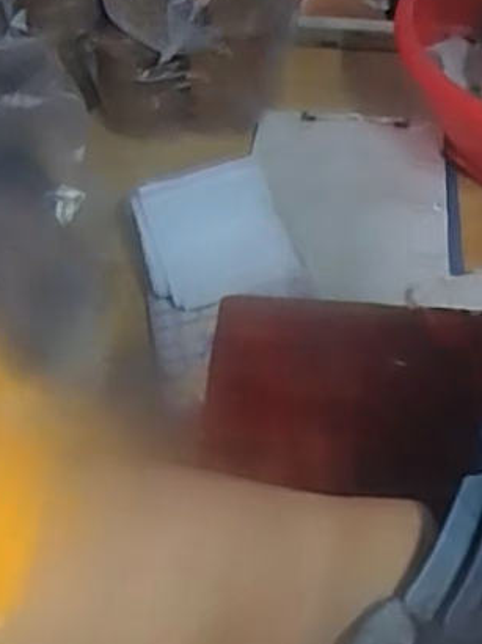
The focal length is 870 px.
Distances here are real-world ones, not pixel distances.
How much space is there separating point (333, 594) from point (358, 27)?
3.055 ft

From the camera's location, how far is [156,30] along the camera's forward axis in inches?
33.26

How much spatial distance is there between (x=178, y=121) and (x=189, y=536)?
2.302ft

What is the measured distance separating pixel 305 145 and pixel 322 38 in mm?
238

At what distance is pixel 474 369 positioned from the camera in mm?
462

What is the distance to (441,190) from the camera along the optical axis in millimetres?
879

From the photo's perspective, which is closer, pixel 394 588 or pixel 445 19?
pixel 394 588

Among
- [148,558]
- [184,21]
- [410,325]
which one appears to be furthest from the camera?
[184,21]

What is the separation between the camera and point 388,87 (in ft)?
3.24

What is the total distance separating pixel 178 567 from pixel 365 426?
0.16 meters

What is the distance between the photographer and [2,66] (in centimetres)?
68.8

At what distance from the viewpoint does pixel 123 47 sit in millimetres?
878

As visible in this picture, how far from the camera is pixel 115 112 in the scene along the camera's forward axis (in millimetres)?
946

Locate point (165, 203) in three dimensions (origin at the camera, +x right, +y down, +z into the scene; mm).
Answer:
(-68, -108, 782)

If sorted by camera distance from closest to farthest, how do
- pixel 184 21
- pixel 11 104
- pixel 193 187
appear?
pixel 11 104 < pixel 193 187 < pixel 184 21

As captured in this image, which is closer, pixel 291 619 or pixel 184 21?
pixel 291 619

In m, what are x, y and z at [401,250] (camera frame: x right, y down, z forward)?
(0.150, -0.068, 0.824)

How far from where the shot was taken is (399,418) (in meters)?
0.44

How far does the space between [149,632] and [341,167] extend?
0.67 m

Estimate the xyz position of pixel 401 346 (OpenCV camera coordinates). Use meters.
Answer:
(0.086, 0.012, 0.480)

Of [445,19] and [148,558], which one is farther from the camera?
[445,19]

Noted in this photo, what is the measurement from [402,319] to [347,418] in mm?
83

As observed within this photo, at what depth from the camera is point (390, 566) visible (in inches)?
12.42
